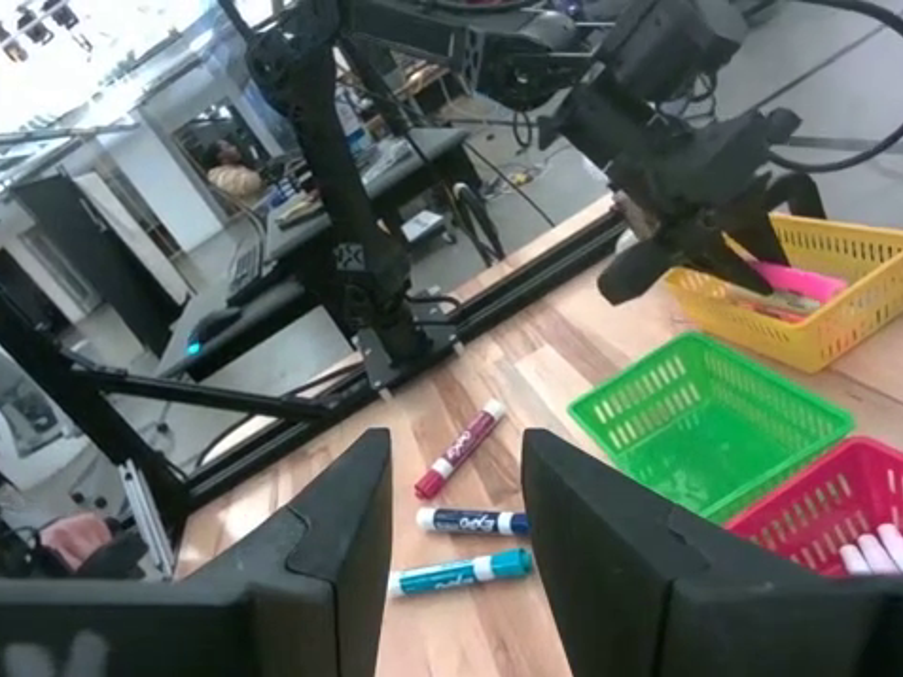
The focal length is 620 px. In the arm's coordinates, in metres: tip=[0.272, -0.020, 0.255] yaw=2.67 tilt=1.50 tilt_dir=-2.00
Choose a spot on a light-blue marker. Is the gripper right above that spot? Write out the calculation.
Light-blue marker: pixel (502, 566)
Where the gripper would land: below the picture
Offset right in the picture ~ -0.066 m
Offset up in the picture ~ 0.227 m
Picture right, in the arm's axes = (cos(yaw), sin(yaw)) = (cos(2.67), sin(2.67)) = (-0.891, 0.454)
Picture up, in the arm's axes = (-sin(yaw), cos(yaw)) = (-0.454, -0.891)
Move = offset right * picture right + offset up * picture up = -0.066 * (-0.891, 0.454) + 0.227 * (-0.454, -0.891) = (-0.044, -0.232) m
Goal = tip + move = (0.272, -0.020) + (-0.044, -0.232) = (0.228, -0.252) m
Length of the move = sqrt((-0.044)**2 + (-0.232)**2) = 0.236 m
Lined up (within 0.02 m)? 0.236 >= 0.02, so no
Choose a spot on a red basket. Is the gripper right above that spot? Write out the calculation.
Red basket: pixel (864, 488)
Where the gripper would land: below the picture
Offset right in the picture ~ 0.137 m
Offset up in the picture ~ 0.160 m
Picture right, in the arm's axes = (cos(yaw), sin(yaw)) = (cos(2.67), sin(2.67)) = (-0.891, 0.454)
Picture up, in the arm's axes = (-sin(yaw), cos(yaw)) = (-0.454, -0.891)
Move = offset right * picture right + offset up * picture up = 0.137 * (-0.891, 0.454) + 0.160 * (-0.454, -0.891) = (-0.195, -0.080) m
Goal = tip + move = (0.272, -0.020) + (-0.195, -0.080) = (0.077, -0.100) m
Length of the move = sqrt((-0.195)**2 + (-0.080)**2) = 0.211 m
Lined up (within 0.02 m)? 0.211 >= 0.02, so no
